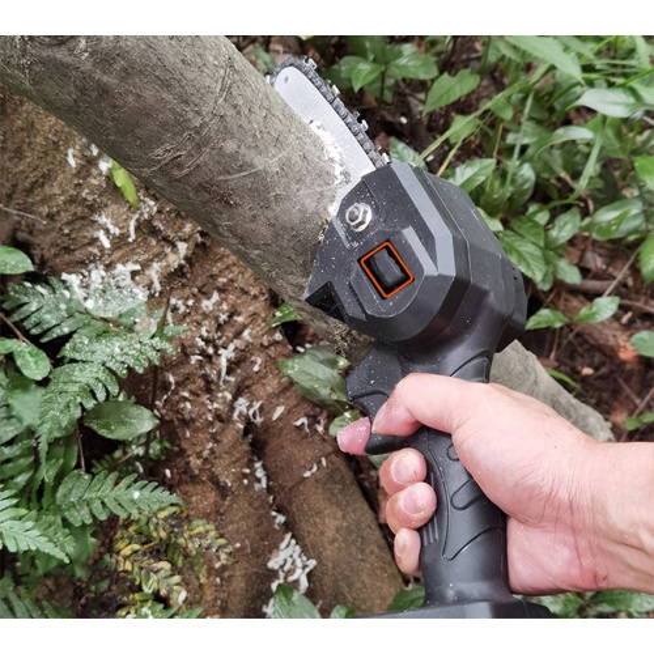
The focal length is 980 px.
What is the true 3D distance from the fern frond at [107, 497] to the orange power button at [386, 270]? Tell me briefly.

My estimate is 9.2 inches.

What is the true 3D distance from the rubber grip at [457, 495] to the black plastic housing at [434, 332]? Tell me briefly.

My estimate is 3.5 inches.

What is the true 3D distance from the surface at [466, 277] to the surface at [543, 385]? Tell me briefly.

My estimate is 7.9 inches.

